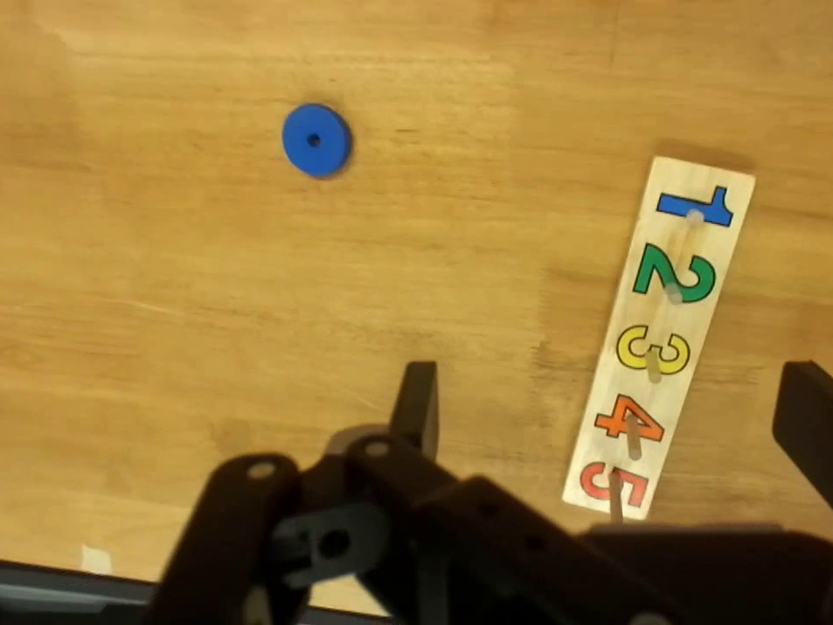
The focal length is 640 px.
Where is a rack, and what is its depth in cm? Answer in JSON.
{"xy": [661, 316], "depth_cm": 36.3}
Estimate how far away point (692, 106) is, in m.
0.332
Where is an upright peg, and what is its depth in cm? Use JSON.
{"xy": [634, 438], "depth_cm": 38.8}
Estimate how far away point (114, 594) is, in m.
0.486
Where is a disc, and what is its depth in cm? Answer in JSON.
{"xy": [316, 151], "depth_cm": 36.1}
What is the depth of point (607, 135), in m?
0.342
